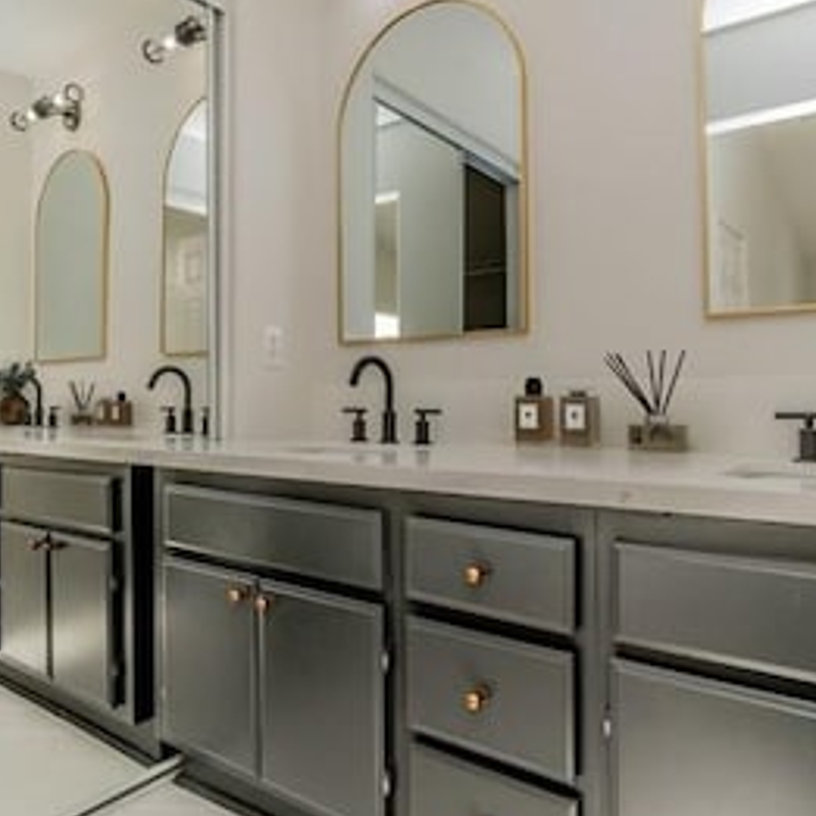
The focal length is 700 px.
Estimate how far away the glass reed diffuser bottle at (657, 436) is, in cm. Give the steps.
Opposite edges: (626, 434), (688, 437)
True size ≈ 14.8 cm
Size in pixels = √((688 − 626)² + (437 − 434)²) = 62 px
Distance = focal length × true size ÷ size in pixels = 700 × 14.8 ÷ 62 = 167.1 cm
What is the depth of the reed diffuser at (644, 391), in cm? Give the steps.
Opposite edges: (646, 349), (646, 450)
True size ≈ 25.3 cm
Size in pixels = 450 − 349 = 101 px
Distance = focal length × true size ÷ size in pixels = 700 × 25.3 ÷ 101 = 175.3 cm
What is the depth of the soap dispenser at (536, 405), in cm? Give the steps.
Opposite edges: (534, 375), (534, 443)
True size ≈ 18.3 cm
Size in pixels = 443 − 375 = 68 px
Distance = focal length × true size ÷ size in pixels = 700 × 18.3 ÷ 68 = 188.4 cm
